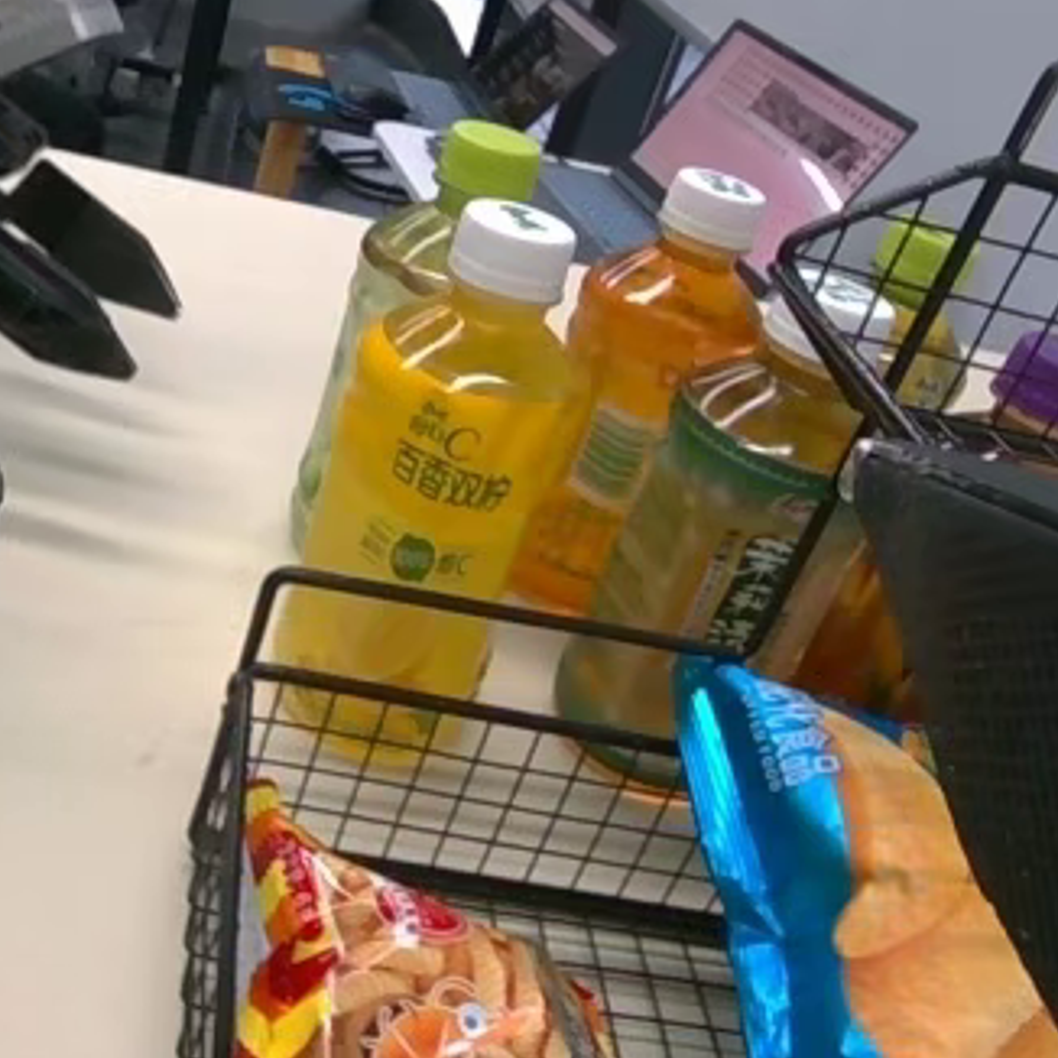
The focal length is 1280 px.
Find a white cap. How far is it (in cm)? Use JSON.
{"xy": [514, 251], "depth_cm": 32.3}
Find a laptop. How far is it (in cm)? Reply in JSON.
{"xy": [754, 111], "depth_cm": 135.7}
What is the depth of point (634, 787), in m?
0.377
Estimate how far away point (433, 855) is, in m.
0.337
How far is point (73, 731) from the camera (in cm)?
35.2
